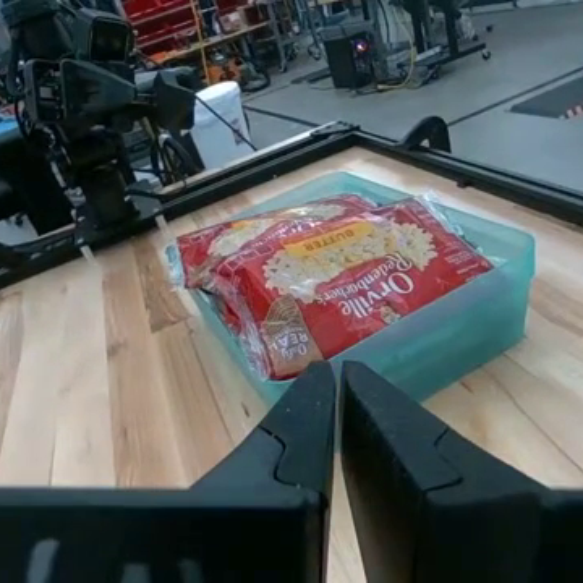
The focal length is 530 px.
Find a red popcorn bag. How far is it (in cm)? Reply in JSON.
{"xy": [321, 282], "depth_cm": 31.9}
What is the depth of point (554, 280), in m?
0.38
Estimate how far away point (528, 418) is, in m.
0.28
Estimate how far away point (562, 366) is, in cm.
30.7
